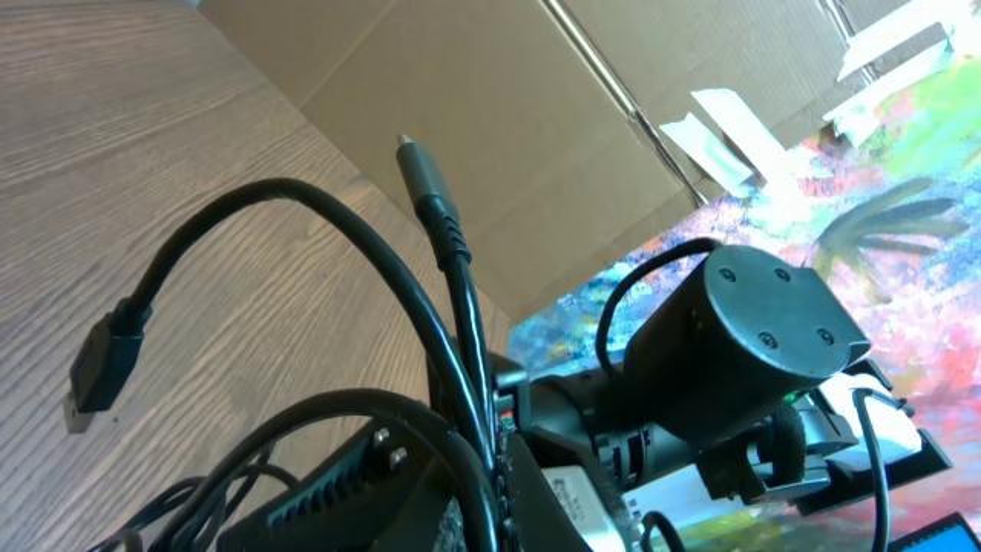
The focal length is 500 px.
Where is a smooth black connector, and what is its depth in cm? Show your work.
Pixel: (103, 365)
Edges: (78, 355), (124, 380)
Size in the image = √((124 - 78)² + (380 - 355)²) = 52 px
True size ≈ 1.4 cm
Depth = focal length × true size / size in the image = 500 × 1.4 / 52 = 13.5 cm
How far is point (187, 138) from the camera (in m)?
0.624
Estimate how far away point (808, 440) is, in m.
0.234
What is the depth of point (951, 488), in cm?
124.2
